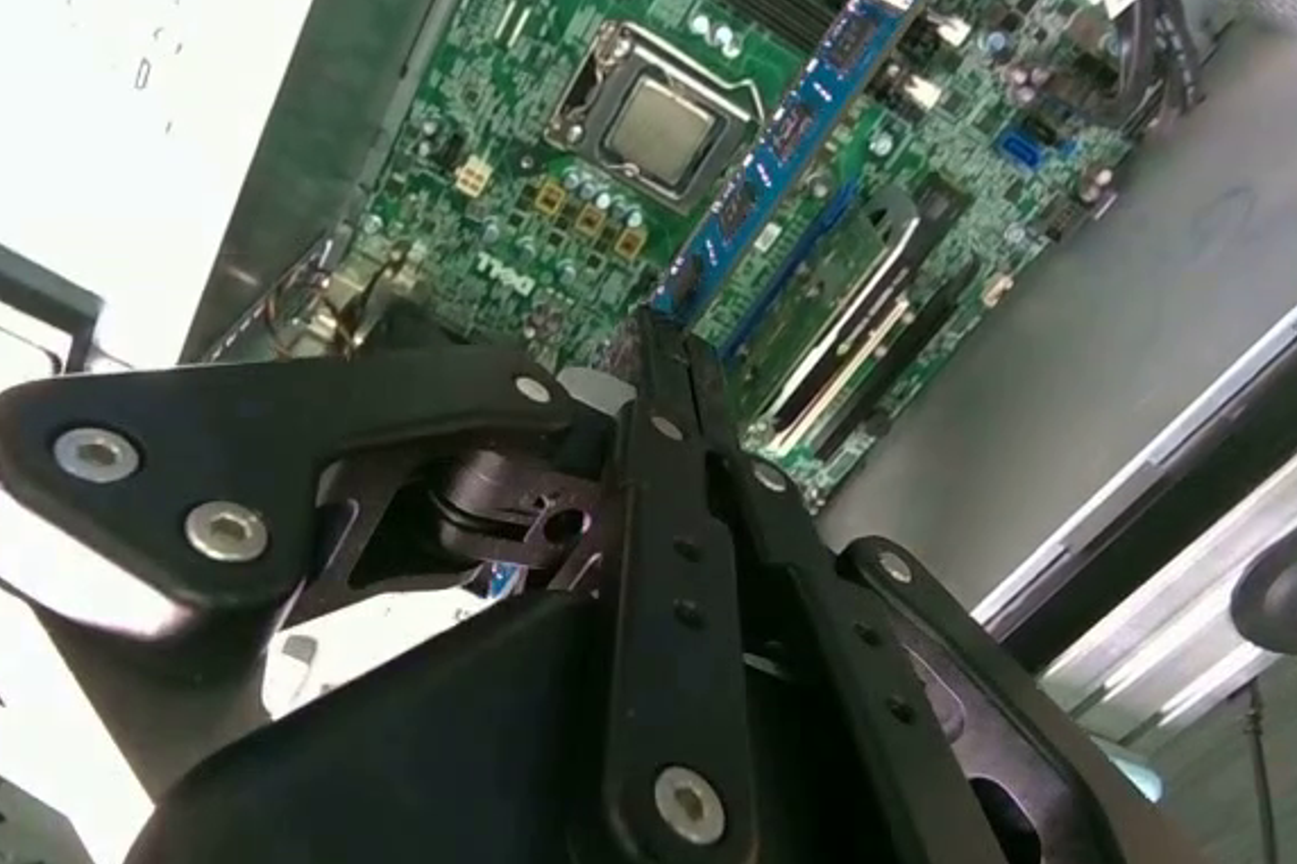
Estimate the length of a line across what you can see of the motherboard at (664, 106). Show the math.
True span ≈ 24.4 cm
Opposite edges: (454, 12), (1025, 268)
Span in pixels = √((1025 − 454)² + (268 − 12)²) = 626 px
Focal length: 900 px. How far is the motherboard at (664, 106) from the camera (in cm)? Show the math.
Depth = focal length × true span / span in pixels = 900 × 24.4 / 626 = 35.1 cm
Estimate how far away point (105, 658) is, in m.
0.072
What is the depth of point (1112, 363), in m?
0.297
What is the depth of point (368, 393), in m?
0.100
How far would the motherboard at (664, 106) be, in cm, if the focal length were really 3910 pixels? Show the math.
Depth = focal length × true span / span in pixels = 3910 × 24.4 / 626 = 152.4 cm
